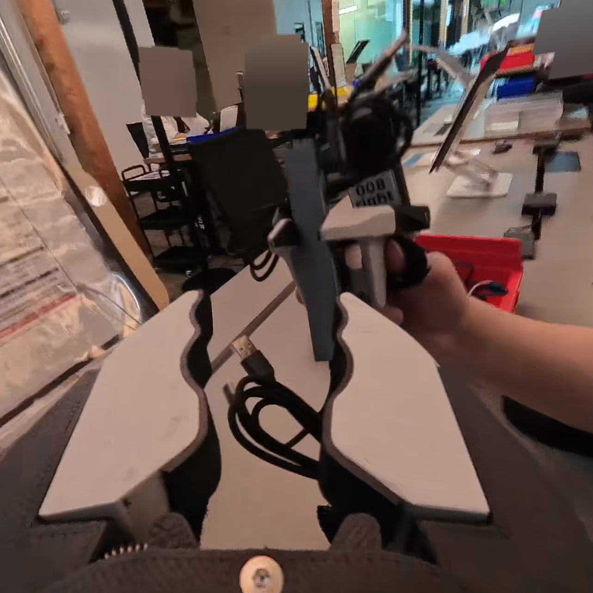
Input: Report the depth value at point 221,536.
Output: Depth: 35.6 cm.
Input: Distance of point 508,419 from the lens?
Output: Estimated at 43.3 cm.
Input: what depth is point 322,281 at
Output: 20.9 cm, roughly.
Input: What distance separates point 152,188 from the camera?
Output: I'd say 239.7 cm.
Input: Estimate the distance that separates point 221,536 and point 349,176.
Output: Just about 35.5 cm.
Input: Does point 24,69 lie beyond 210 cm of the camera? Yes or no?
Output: yes
